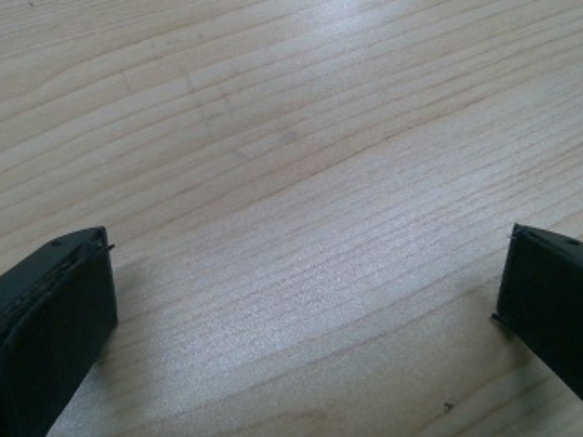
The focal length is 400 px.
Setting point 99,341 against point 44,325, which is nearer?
point 44,325

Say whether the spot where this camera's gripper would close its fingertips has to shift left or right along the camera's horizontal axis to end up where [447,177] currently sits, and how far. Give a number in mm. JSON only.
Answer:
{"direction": "right", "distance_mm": 43}

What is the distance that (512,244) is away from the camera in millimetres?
84

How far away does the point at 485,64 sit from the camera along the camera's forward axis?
0.138 metres

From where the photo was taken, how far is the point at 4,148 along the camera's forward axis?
4.51 inches

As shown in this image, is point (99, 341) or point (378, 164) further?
point (378, 164)

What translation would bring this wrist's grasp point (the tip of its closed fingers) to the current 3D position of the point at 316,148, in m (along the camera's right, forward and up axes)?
(0.006, 0.006, 0.029)

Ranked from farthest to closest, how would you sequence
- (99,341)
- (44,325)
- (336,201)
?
(336,201) → (99,341) → (44,325)

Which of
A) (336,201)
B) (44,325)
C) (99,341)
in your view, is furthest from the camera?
(336,201)

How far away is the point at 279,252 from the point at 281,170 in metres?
0.025

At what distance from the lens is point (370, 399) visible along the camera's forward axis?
0.295 ft

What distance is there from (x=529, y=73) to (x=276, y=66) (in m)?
0.085

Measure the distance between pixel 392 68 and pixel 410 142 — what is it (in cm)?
3.1

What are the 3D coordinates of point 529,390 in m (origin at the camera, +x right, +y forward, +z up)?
(0.054, 0.093, -0.039)

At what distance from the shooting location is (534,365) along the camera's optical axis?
95mm

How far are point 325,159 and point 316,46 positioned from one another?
4.7 cm

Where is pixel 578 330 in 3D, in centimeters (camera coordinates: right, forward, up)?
(5.0, 7.2, -2.0)

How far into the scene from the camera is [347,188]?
114mm

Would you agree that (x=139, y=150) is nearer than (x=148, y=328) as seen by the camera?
No

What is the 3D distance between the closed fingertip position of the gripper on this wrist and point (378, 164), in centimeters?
3.3

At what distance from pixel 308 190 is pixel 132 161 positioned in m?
0.053

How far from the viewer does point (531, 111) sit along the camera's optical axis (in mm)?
129

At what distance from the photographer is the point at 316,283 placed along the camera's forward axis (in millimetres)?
101

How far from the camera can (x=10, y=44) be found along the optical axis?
5.24 inches

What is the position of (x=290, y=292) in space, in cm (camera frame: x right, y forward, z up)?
(0.0, 10.0, -1.9)

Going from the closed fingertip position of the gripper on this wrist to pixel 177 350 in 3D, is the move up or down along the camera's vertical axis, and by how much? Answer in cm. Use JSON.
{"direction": "down", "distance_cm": 2.4}

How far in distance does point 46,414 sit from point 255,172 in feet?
0.250
